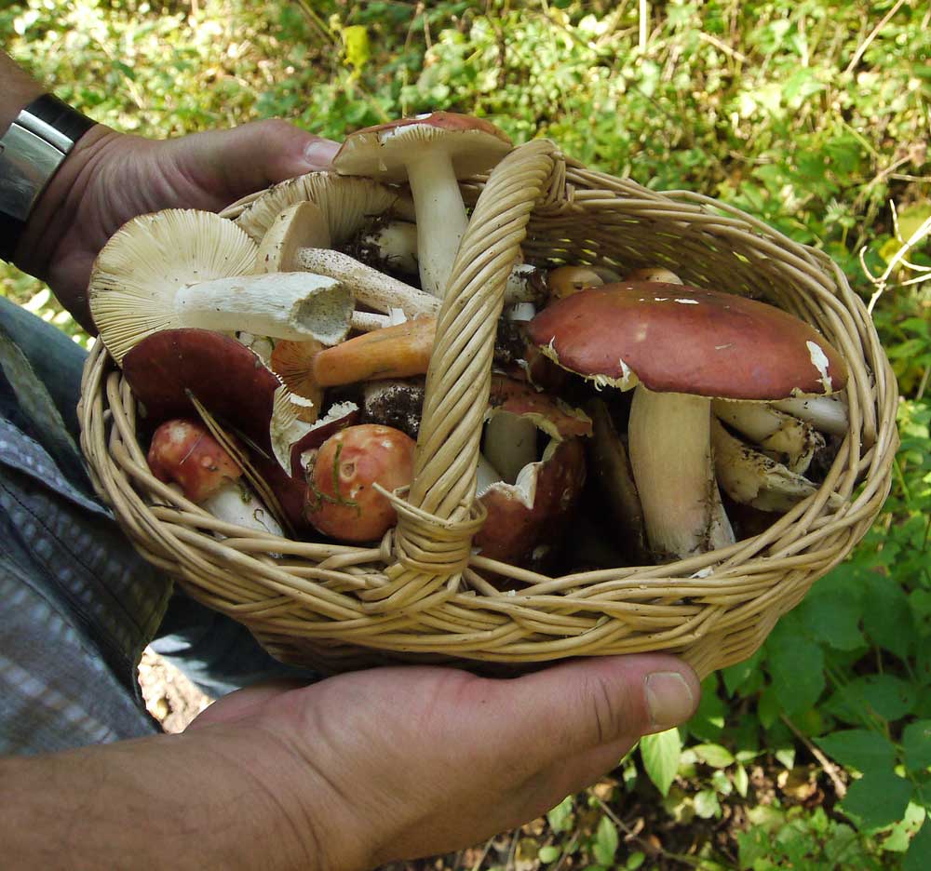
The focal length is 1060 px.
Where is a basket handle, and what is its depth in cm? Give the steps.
Location: (463, 381)
Endpoints: (414, 597), (519, 147)
Size in pixels = √((519 - 414)² + (597 - 147)²) = 462 px
Physical size ≈ 15.5 cm
Depth = focal length · physical size / size in pixels = 1060 · 15.5 / 462 = 35.6 cm
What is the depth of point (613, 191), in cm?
48.4
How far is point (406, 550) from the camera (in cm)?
34.5
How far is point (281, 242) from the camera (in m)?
0.443
